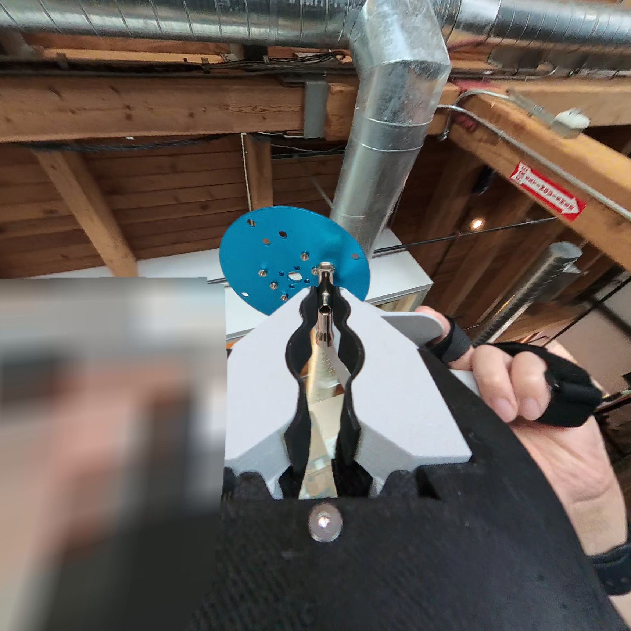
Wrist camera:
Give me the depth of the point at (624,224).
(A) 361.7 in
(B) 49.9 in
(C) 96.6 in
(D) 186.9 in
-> B
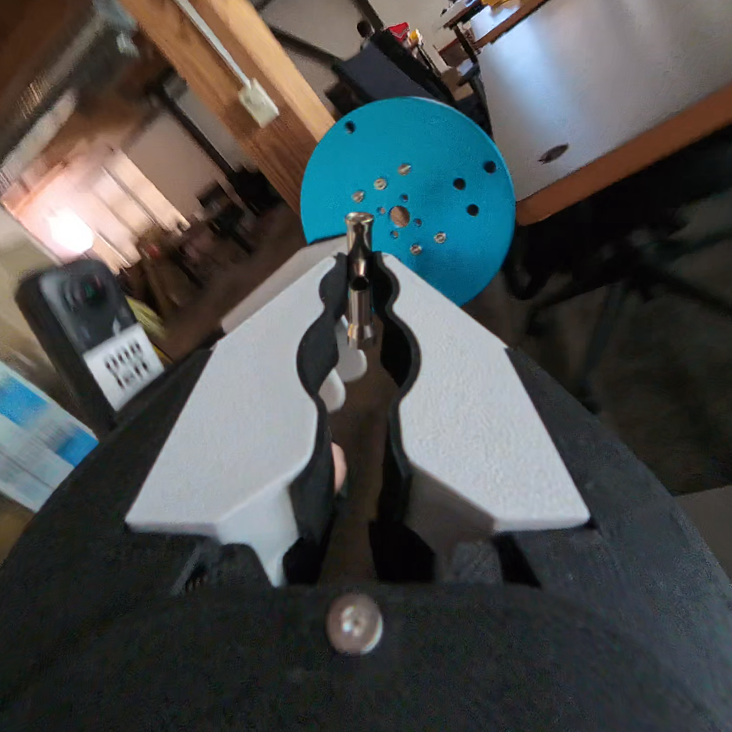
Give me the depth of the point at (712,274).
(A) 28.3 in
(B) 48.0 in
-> B
